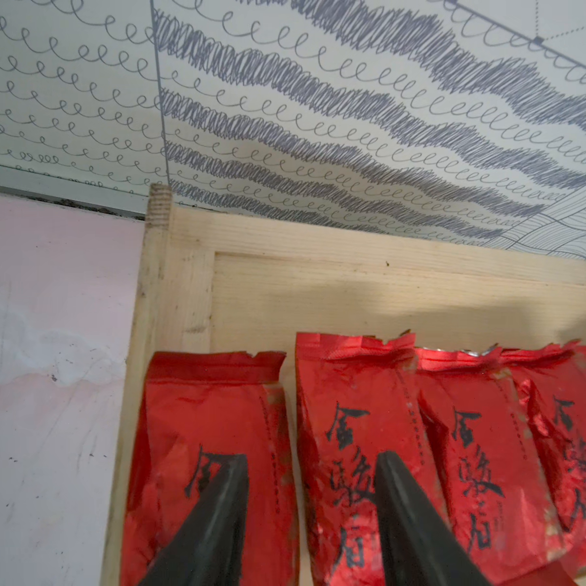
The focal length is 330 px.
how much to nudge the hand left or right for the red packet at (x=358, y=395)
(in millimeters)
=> right: 17
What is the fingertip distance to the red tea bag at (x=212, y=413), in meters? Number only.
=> 0.034
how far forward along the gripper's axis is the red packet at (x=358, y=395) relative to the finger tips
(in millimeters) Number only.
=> 29
